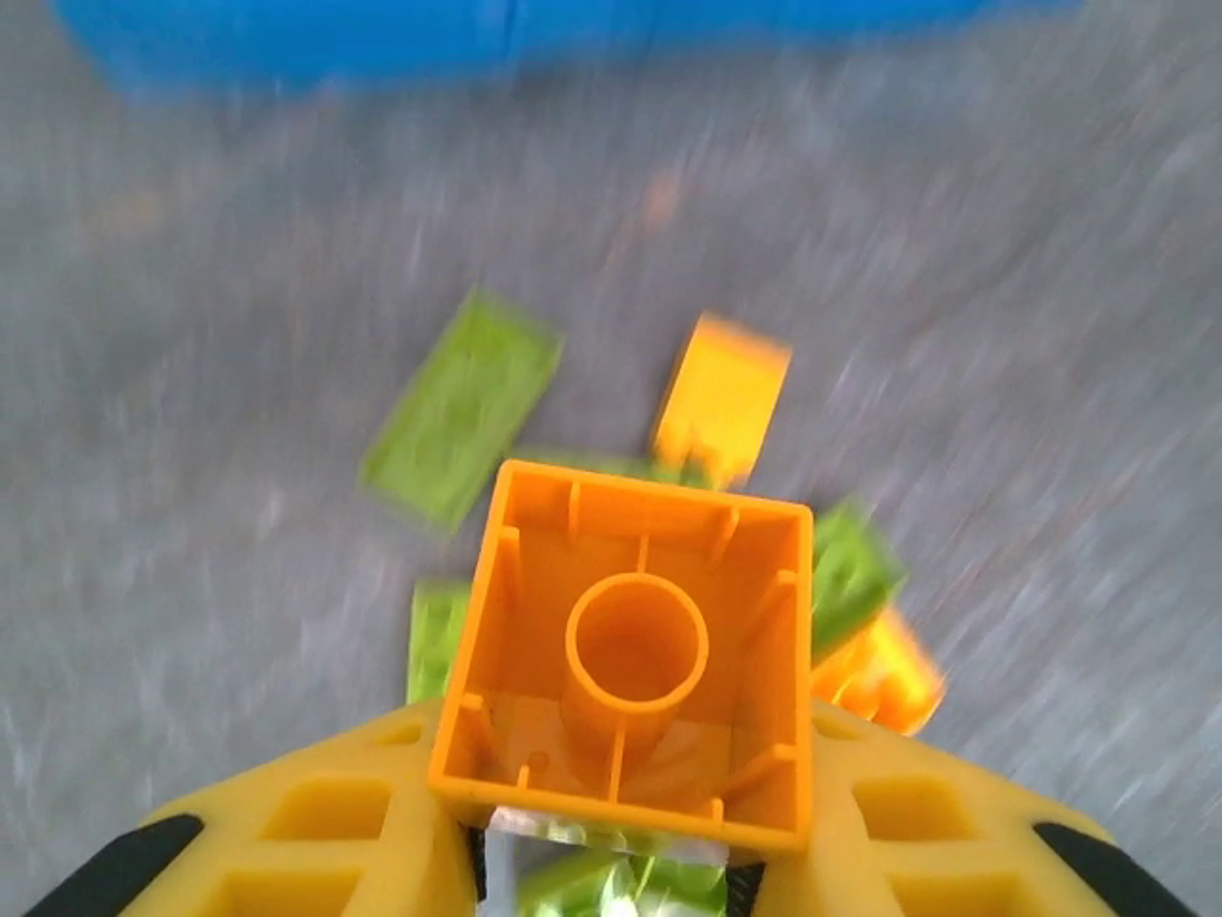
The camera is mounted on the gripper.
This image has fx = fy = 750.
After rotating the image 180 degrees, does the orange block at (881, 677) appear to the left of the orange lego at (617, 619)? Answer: yes
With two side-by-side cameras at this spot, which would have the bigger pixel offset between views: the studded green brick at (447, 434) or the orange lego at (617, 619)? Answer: the orange lego
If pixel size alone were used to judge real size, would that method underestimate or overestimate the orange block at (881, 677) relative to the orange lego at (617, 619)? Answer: underestimate
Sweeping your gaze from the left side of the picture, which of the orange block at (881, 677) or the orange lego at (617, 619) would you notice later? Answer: the orange block
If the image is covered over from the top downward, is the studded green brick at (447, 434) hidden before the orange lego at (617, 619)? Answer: yes
